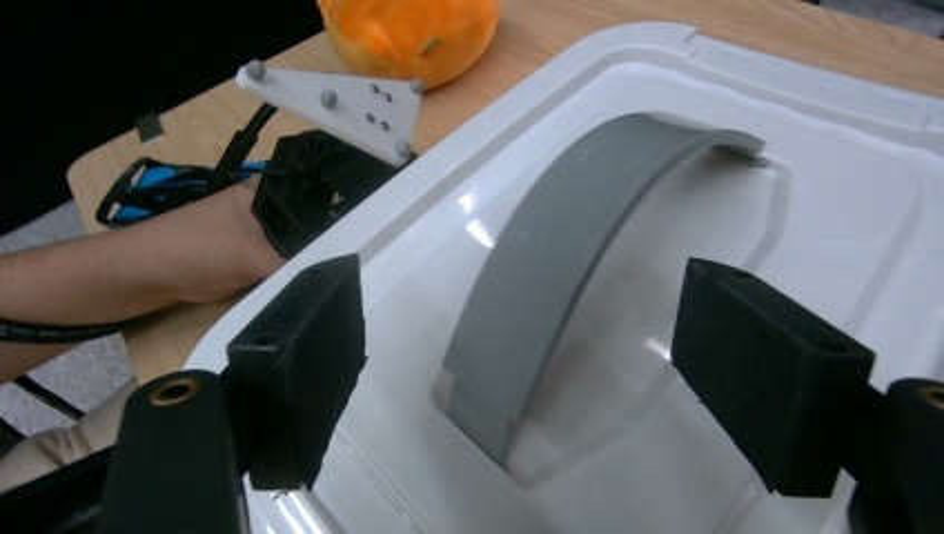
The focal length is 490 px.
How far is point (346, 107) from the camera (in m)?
0.20
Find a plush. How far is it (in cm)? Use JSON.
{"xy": [401, 38], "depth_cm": 38.1}
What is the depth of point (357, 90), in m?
0.21
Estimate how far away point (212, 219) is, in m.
0.27
